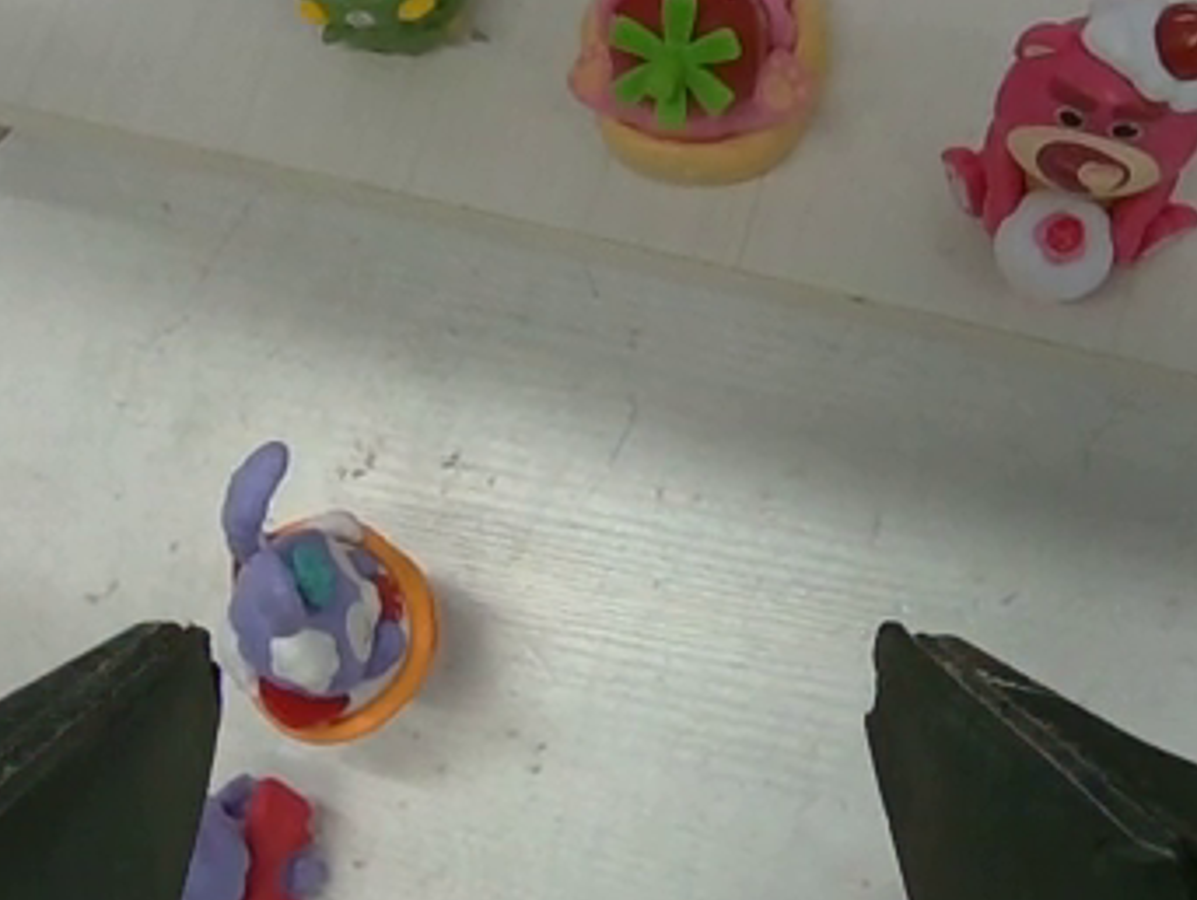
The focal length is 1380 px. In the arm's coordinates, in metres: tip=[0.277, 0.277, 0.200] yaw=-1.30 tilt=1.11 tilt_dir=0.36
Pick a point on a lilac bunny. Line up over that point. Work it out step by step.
Lilac bunny: pixel (316, 632)
Where the gripper would land: (677, 684)
Gap right in the image ≈ -0.070 m
Gap up in the image ≈ 0.007 m
Image right, in the arm's axes = (cos(yaw), sin(yaw)) = (cos(-1.30), sin(-1.30)) = (0.267, -0.964)
Image up, in the arm's axes = (-sin(yaw), cos(yaw)) = (0.964, 0.267)
Move = gap right × image right + gap up × image up = -0.070 × (0.267, -0.964) + 0.007 × (0.964, 0.267) = (-0.012, 0.069) m
Goal = tip + move = (0.277, 0.277) + (-0.012, 0.069) = (0.265, 0.346) m
Distance to move = √((-0.012)² + 0.069²) = 0.070 m
Already lined up (within 0.02 m)? 0.070 ≥ 0.02, so no
